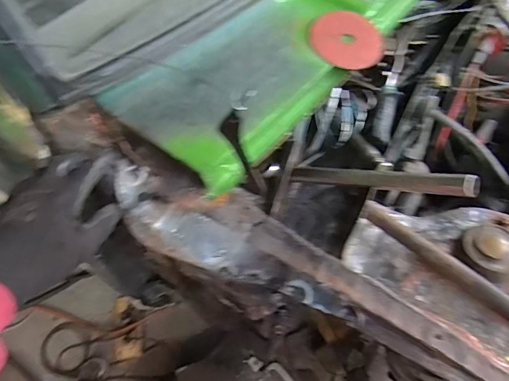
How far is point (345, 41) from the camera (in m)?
0.565
